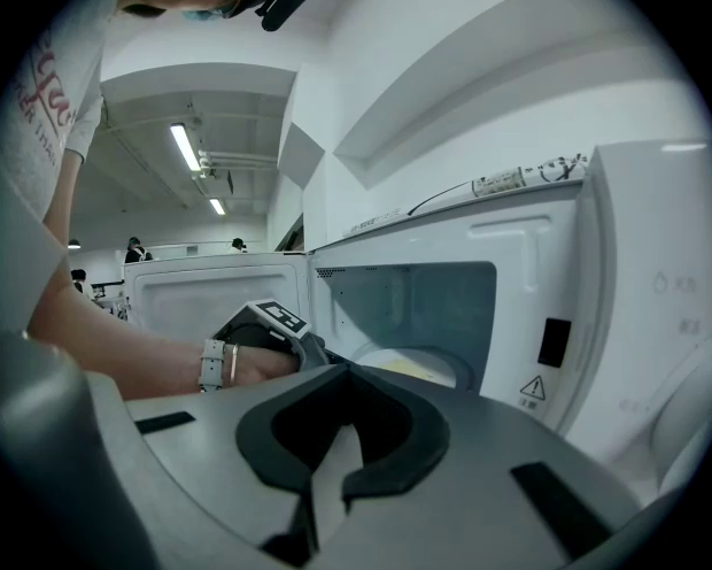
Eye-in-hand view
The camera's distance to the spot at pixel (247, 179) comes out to 3.29 m.
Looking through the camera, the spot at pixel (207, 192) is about 3.01 m away.
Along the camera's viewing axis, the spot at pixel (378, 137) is 0.55 m out.
